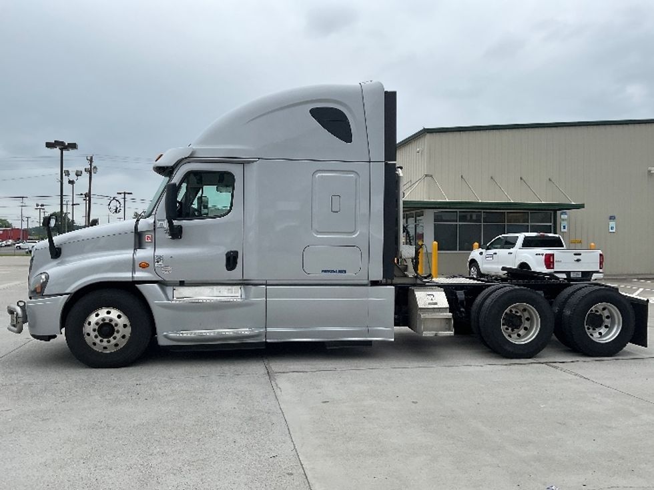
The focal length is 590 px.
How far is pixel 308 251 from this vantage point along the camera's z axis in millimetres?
7344

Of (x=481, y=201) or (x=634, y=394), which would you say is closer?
(x=634, y=394)

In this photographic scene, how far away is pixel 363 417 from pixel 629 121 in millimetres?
27016

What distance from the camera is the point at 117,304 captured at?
7.10 metres

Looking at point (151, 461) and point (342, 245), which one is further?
point (342, 245)

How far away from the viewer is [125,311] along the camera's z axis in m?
7.11

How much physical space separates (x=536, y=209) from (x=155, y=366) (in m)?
21.8

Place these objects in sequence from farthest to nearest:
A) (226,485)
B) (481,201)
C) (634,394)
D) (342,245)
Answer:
(481,201)
(342,245)
(634,394)
(226,485)

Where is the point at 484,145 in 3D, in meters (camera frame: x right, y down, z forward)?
(7.15, -4.54, 26.78)

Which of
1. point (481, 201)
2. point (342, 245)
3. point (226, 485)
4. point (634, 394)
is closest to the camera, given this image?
point (226, 485)

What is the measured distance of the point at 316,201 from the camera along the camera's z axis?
733cm

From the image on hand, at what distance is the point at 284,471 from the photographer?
408 centimetres

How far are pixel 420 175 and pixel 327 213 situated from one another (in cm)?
2086

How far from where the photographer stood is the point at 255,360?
7723 millimetres

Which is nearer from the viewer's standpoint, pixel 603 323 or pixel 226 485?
pixel 226 485

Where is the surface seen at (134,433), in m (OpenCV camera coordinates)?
(-1.57, 1.54, 4.83)

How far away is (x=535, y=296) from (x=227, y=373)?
412 cm

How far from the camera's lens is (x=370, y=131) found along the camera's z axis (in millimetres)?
7402

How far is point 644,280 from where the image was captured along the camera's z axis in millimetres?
24875

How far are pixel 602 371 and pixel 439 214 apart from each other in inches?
728

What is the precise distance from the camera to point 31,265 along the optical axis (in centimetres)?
734

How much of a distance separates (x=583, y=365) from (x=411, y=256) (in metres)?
2.60

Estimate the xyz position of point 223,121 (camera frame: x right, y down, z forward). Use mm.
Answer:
(-1273, -1525, 7297)
